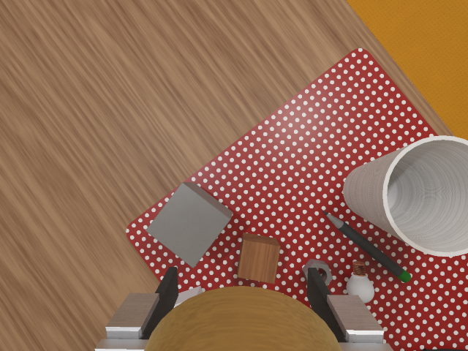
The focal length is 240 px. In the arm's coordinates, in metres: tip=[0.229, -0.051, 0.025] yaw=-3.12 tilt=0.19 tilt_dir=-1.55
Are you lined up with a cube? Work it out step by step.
Cube: at (258, 258)
Where the gripper would land: (241, 250)
Offset right in the image ≈ 0.016 m
Offset up in the image ≈ -0.007 m
Image right, in the arm's axes = (cos(yaw), sin(yaw)) = (cos(-3.12), sin(-3.12)) = (-1.000, -0.022)
Image up, in the arm's axes = (-sin(yaw), cos(yaw)) = (0.022, -1.000)
Move = offset right × image right + offset up × image up = 0.016 × (-1.000, -0.022) + (-0.007) × (0.022, -1.000) = (-0.016, 0.007) m
Goal = tip + move = (0.229, -0.051) + (-0.016, 0.007) = (0.213, -0.044) m
Length of the move = √((-0.016)² + 0.007²) = 0.017 m
Lined up (within 0.02 m)? 0.017 < 0.02, so yes
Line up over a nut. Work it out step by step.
Nut: at (318, 264)
Where the gripper would land: (241, 250)
Offset right in the image ≈ 0.081 m
Offset up in the image ≈ -0.020 m
Image right, in the arm's axes = (cos(yaw), sin(yaw)) = (cos(-3.12), sin(-3.12)) = (-1.000, -0.022)
Image up, in the arm's axes = (-sin(yaw), cos(yaw)) = (0.022, -1.000)
Move = offset right × image right + offset up × image up = 0.081 × (-1.000, -0.022) + (-0.020) × (0.022, -1.000) = (-0.081, 0.018) m
Goal = tip + move = (0.229, -0.051) + (-0.081, 0.018) = (0.148, -0.033) m
Length of the move = √((-0.081)² + 0.018²) = 0.083 m
Lined up to begin with (within 0.02 m)? 0.083 ≥ 0.02, so no
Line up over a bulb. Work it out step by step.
Bulb: at (360, 283)
Where the gripper would land: (241, 250)
Offset right in the image ≈ 0.119 m
Offset up in the image ≈ -0.037 m
Image right, in the arm's axes = (cos(yaw), sin(yaw)) = (cos(-3.12), sin(-3.12)) = (-1.000, -0.022)
Image up, in the arm's axes = (-sin(yaw), cos(yaw)) = (0.022, -1.000)
Move = offset right × image right + offset up × image up = 0.119 × (-1.000, -0.022) + (-0.037) × (0.022, -1.000) = (-0.120, 0.034) m
Goal = tip + move = (0.229, -0.051) + (-0.120, 0.034) = (0.109, -0.017) m
Length of the move = √((-0.120)² + 0.034²) = 0.125 m
Lined up to begin with (within 0.02 m)? 0.125 ≥ 0.02, so no
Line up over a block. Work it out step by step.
Block: at (189, 222)
Where the gripper would land: (241, 250)
Offset right in the image ≈ -0.046 m
Offset up in the image ≈ 0.030 m
Image right, in the arm's axes = (cos(yaw), sin(yaw)) = (cos(-3.12), sin(-3.12)) = (-1.000, -0.022)
Image up, in the arm's axes = (-sin(yaw), cos(yaw)) = (0.022, -1.000)
Move = offset right × image right + offset up × image up = -0.046 × (-1.000, -0.022) + 0.030 × (0.022, -1.000) = (0.047, -0.029) m
Goal = tip + move = (0.229, -0.051) + (0.047, -0.029) = (0.276, -0.080) m
Length of the move = √(0.047² + (-0.029)²) = 0.055 m
Lined up to begin with (within 0.02 m)? 0.055 ≥ 0.02, so no
